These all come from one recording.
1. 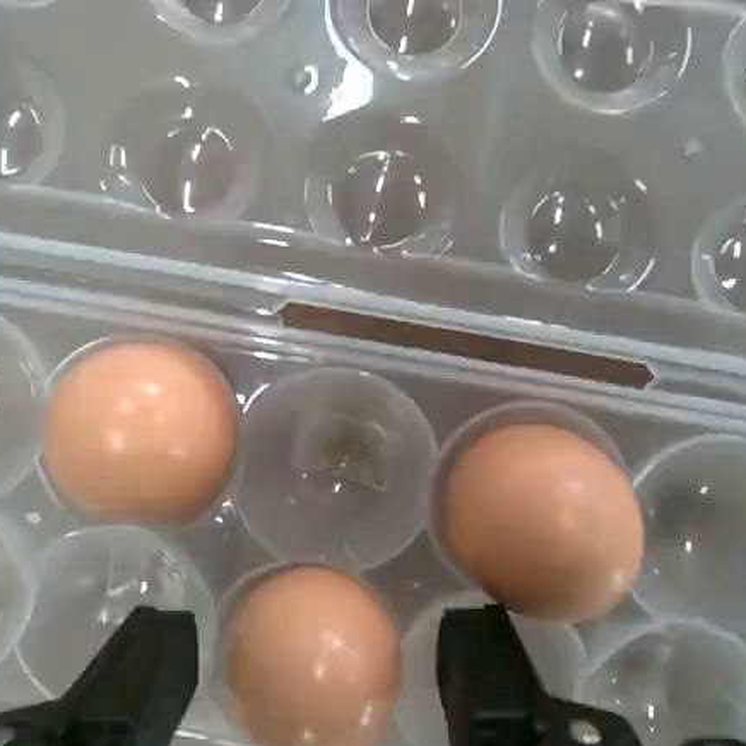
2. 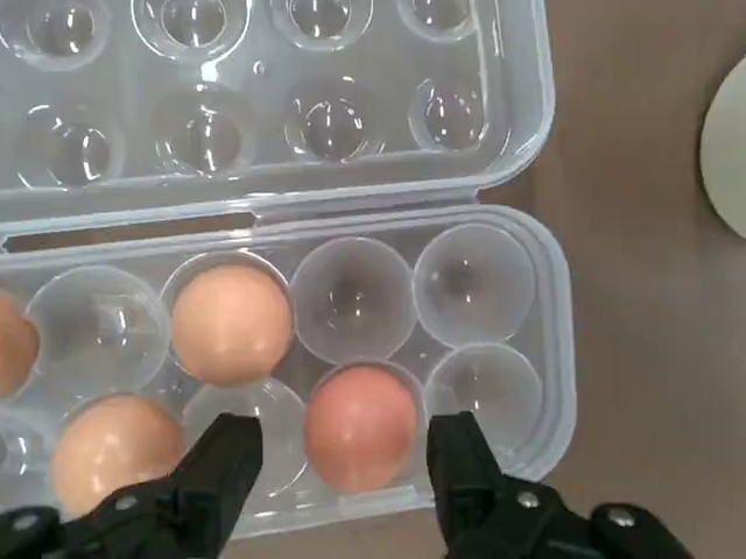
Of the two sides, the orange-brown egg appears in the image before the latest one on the right.
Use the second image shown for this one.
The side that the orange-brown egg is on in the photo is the left.
